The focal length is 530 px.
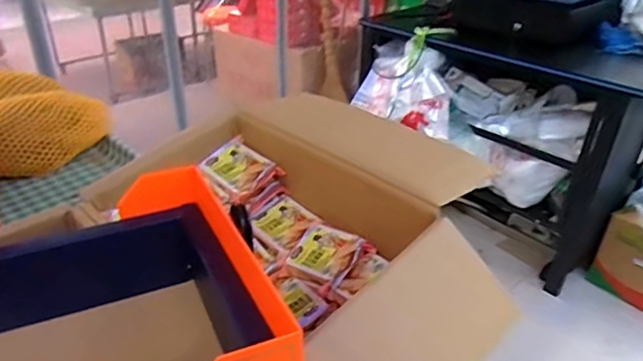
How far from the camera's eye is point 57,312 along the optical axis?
0.49 m

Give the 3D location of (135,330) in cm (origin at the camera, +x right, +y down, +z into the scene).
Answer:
(-18.9, 15.3, 51.4)

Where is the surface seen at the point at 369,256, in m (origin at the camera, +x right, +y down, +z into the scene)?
(0.064, 0.102, 0.706)

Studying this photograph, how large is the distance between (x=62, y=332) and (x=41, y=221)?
226mm

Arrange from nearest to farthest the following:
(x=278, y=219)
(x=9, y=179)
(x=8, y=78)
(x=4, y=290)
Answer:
(x=4, y=290), (x=278, y=219), (x=9, y=179), (x=8, y=78)

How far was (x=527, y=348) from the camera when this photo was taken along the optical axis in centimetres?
150.1

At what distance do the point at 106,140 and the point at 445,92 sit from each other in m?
1.06

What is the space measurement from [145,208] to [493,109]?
4.962 feet

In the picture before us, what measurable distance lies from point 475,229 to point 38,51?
60.32 inches

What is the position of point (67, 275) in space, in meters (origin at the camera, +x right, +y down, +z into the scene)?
(-0.244, 0.091, 0.487)

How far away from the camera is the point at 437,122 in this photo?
1747mm

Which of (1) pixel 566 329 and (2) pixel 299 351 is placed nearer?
(2) pixel 299 351

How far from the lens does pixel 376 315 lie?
19.90 inches

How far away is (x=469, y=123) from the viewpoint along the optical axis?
178.7 centimetres

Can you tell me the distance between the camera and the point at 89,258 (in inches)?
19.28

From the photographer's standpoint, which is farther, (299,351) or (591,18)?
(591,18)

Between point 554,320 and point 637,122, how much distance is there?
630 mm

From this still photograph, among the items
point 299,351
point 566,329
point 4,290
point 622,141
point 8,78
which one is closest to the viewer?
point 299,351

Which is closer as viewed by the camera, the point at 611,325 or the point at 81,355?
the point at 81,355

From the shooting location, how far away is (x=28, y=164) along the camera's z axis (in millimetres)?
1055

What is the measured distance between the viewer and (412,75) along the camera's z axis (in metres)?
1.81

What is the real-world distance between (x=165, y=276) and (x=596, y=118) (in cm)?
134.4

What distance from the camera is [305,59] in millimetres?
2506
